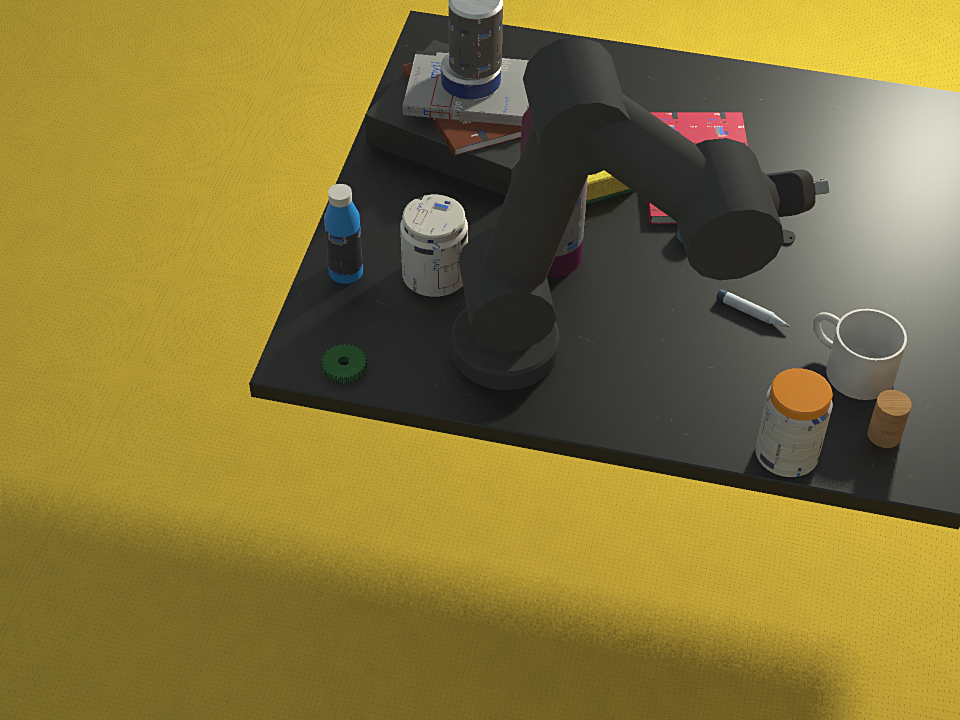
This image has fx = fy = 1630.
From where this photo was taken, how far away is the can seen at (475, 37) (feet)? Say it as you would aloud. Seven feet.
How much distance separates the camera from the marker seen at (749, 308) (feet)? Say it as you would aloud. Seven feet.
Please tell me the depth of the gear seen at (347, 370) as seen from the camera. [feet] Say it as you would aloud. Seven feet.
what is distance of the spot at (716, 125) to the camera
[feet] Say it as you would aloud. Eight feet.
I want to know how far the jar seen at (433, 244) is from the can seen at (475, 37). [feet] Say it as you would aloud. One foot.
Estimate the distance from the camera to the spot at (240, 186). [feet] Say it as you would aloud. Eleven feet.
